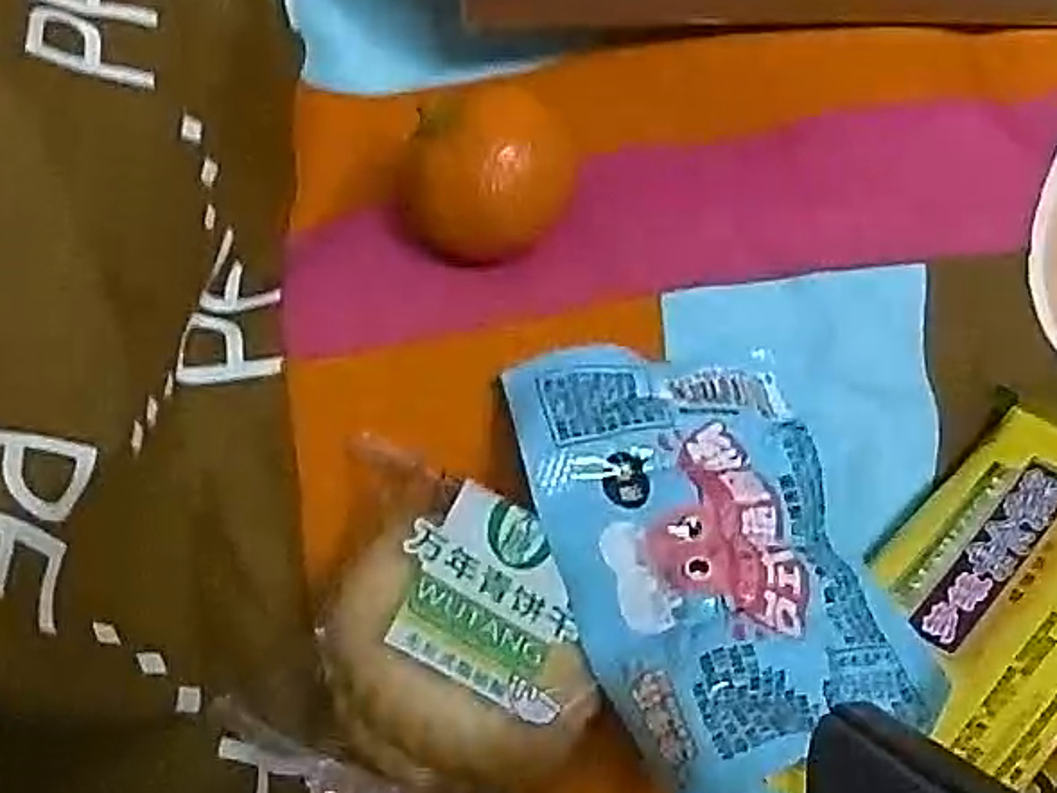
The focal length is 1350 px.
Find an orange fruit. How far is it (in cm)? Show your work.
Position in the image: (490, 174)
Endpoints: (391, 190), (577, 158)
Span in the image = √((577 − 391)² + (190 − 158)²) = 189 px
Physical span ≈ 3.7 cm
Depth = focal length × physical span / span in the image = 1350 × 3.7 / 189 = 26.4 cm
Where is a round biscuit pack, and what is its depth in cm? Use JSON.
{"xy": [451, 664], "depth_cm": 21.3}
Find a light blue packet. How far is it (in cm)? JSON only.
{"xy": [720, 575], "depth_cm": 22.3}
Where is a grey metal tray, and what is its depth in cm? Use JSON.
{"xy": [989, 0], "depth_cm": 28.5}
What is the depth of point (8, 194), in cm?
22.2
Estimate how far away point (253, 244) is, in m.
0.272
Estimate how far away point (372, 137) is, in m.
0.301
